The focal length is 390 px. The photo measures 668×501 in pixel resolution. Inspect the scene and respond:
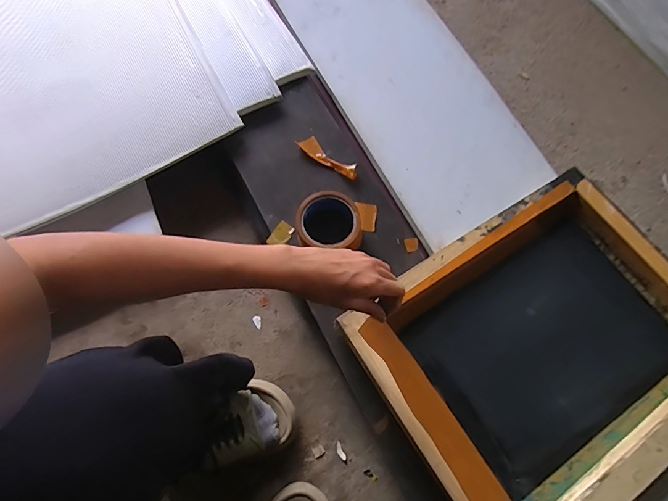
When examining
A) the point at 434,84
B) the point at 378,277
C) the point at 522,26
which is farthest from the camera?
the point at 522,26

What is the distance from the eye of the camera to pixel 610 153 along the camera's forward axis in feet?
2.411

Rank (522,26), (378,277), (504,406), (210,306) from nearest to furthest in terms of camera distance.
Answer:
(378,277) < (504,406) < (210,306) < (522,26)

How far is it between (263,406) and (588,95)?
2.752 ft

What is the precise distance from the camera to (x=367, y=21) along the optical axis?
2.456 ft

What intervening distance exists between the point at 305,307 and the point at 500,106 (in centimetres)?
50.7

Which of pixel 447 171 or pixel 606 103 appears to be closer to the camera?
pixel 447 171

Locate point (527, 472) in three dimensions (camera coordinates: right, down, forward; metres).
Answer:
(0.249, 0.287, 0.501)

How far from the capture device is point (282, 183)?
2.081 ft

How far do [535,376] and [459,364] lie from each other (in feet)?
0.341

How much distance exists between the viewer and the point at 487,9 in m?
0.848

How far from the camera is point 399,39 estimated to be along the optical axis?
2.418 feet

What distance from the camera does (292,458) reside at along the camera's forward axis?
565 mm

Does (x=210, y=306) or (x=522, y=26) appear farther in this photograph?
(x=522, y=26)

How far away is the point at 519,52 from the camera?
804 mm

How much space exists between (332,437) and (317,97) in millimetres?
550

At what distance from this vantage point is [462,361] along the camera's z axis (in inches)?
22.00

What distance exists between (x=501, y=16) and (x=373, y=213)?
0.576m

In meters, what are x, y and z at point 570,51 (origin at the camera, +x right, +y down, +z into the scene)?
(0.489, -0.412, 0.812)

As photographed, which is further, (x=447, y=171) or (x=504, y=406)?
(x=447, y=171)

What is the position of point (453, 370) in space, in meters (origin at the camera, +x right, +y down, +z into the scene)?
(0.170, 0.171, 0.554)

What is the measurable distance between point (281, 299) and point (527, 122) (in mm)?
579

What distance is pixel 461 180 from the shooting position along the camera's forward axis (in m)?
0.654
